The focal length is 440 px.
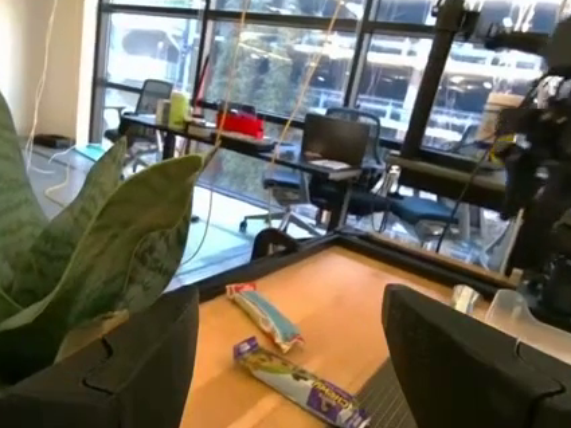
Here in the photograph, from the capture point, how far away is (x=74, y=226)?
0.625 ft

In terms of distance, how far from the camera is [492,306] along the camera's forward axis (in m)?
0.650

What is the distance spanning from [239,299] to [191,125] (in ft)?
7.325

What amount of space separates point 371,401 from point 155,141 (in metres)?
3.203

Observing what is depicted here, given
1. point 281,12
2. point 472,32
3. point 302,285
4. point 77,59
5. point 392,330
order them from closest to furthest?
point 392,330 → point 302,285 → point 472,32 → point 281,12 → point 77,59

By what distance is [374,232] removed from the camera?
0.911 metres

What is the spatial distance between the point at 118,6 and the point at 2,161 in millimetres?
4688

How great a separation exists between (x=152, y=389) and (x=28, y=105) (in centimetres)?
450.0

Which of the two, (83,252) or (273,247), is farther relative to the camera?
(273,247)

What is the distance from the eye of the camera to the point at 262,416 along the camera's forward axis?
358 mm

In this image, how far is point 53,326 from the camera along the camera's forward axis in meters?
0.159

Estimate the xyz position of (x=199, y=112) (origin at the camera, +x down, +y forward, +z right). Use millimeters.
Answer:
(-714, 3021, -609)

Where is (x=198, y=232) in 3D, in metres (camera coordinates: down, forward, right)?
(0.141, 3.203, -0.658)

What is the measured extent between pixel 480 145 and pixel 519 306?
2.598 feet

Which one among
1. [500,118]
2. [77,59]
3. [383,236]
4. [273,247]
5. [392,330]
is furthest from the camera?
[77,59]

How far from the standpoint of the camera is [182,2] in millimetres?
3928

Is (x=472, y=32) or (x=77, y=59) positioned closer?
(x=472, y=32)

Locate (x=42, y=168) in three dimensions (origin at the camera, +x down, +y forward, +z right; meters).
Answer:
(-0.418, 3.744, -2.211)

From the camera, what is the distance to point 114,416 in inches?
2.22

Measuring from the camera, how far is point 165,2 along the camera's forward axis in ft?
13.058

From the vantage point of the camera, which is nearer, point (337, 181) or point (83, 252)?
point (83, 252)

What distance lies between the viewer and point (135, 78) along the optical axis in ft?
13.684

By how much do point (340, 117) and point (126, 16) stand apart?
9.165 ft
